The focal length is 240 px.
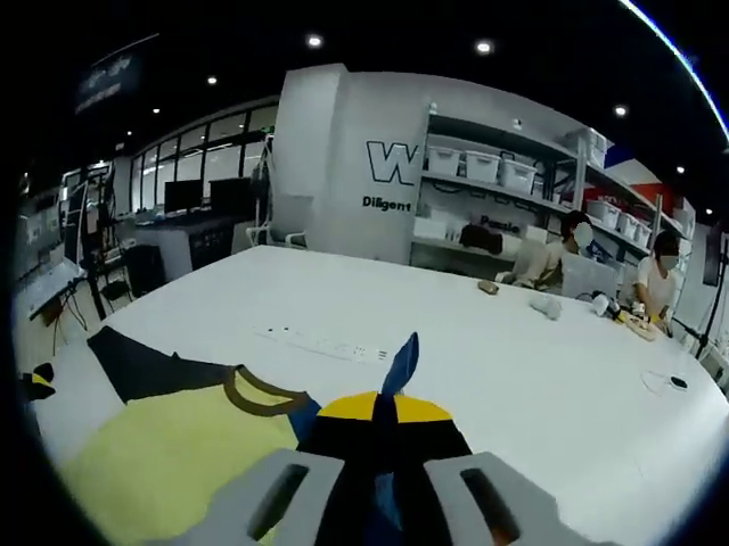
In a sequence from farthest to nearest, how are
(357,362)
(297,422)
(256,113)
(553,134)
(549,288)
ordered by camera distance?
(256,113)
(553,134)
(549,288)
(357,362)
(297,422)

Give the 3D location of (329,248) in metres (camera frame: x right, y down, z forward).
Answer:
(-0.557, -0.423, 2.685)

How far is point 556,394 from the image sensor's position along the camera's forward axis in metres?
0.328

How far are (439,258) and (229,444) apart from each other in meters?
2.299

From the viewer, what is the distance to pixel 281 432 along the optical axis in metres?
0.236

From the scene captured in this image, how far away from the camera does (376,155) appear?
2273mm

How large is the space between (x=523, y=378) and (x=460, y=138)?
2.422 metres

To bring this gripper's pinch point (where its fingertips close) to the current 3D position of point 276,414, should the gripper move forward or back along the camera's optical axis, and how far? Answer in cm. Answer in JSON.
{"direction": "forward", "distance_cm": 13.2}

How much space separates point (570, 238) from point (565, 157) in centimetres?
107.9

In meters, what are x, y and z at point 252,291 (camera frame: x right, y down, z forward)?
(-0.343, 0.017, 0.591)

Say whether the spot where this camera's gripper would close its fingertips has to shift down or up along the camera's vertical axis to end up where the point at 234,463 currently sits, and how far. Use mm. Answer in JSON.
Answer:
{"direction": "down", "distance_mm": 144}

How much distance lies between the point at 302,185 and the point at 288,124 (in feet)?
2.475

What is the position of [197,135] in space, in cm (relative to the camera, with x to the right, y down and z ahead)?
(-328.6, -272.4, 277.3)

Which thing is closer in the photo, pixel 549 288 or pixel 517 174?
pixel 549 288

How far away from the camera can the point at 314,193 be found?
221.6 centimetres

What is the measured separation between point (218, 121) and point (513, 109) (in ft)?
14.278

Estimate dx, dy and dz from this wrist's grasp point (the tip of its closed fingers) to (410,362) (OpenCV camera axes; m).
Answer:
(0.007, -0.011, 0.005)

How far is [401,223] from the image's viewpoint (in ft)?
8.148

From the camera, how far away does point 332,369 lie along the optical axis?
37.1cm

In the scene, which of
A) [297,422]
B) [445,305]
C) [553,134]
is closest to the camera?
[297,422]

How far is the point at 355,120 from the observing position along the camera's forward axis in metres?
2.157

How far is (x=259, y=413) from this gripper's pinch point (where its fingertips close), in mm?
238

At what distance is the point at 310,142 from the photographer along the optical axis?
80.93 inches

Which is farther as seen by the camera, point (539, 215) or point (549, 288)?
point (539, 215)

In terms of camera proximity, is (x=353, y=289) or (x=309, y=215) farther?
(x=309, y=215)

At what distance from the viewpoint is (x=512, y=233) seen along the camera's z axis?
90.56 inches

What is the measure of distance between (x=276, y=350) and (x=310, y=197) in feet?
6.535
